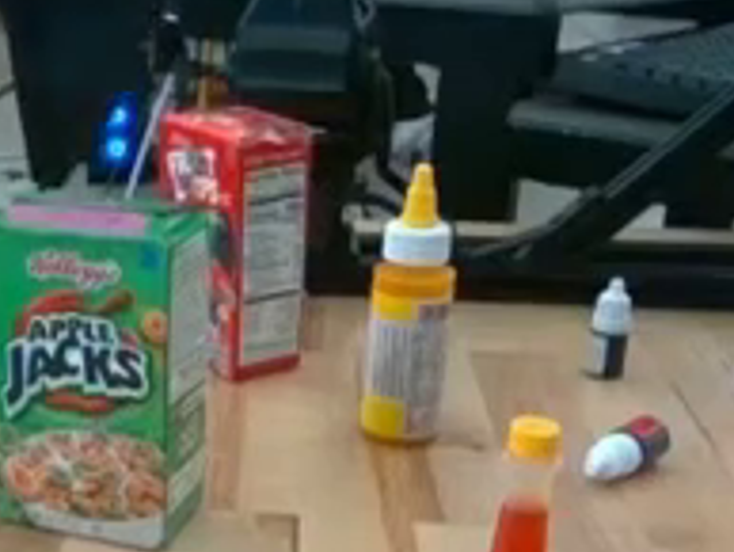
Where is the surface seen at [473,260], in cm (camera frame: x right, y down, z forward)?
(6.0, -0.7, 79.9)

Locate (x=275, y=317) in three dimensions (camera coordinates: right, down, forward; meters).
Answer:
(-0.050, 0.022, 0.655)

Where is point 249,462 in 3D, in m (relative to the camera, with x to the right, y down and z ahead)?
(-0.054, 0.084, 0.556)

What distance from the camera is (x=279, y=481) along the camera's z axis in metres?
0.540

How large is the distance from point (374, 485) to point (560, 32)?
0.632 meters

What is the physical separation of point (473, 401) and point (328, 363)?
7.9 centimetres

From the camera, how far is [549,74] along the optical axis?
1.040 metres

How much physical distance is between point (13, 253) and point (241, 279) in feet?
0.637

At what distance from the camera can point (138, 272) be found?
0.443 m

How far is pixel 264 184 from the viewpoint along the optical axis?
62.5cm

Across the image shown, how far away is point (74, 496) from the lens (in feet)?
1.575

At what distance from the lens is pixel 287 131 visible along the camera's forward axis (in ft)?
2.087

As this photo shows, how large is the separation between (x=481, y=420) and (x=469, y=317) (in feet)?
0.440

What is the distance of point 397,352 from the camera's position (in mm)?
575

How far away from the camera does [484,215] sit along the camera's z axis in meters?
1.052

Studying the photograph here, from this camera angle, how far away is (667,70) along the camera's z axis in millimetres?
1004
